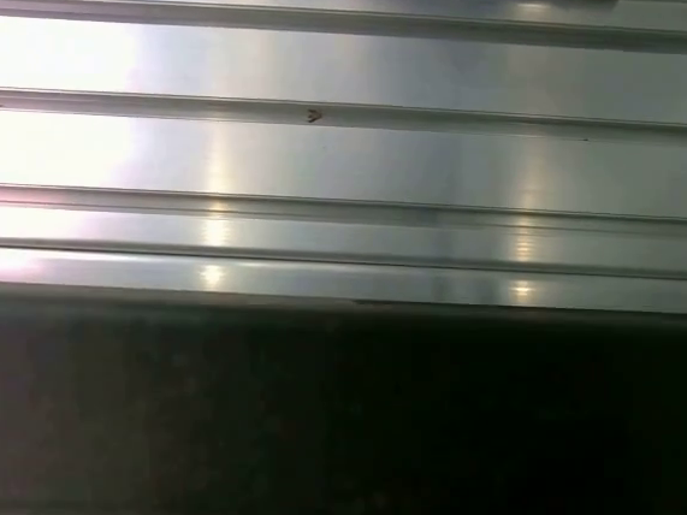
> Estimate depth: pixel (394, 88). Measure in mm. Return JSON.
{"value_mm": 201}
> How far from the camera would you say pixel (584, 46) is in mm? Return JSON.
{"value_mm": 200}
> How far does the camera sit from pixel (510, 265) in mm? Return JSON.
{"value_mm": 197}
